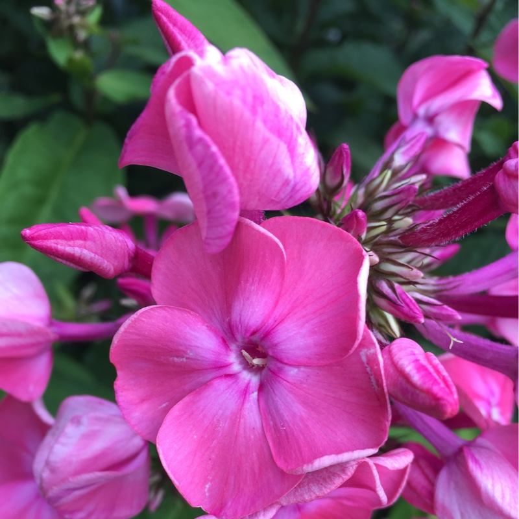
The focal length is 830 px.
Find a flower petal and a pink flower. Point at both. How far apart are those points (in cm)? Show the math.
Flower petal: at (202, 168), depth ≈ 7.2 cm
Pink flower: at (89, 248), depth ≈ 8.2 cm
Gap in the image plane ≈ 1.4 cm
Depth gap = 8.2 − 7.2 = 1.0 cm
Total distance = √(gap in the image plane² + depth gap²) = √(1.4² + 1.0²) = 1.7 cm
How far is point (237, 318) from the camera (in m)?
0.082
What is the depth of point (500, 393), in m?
0.105
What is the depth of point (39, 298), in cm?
9.6
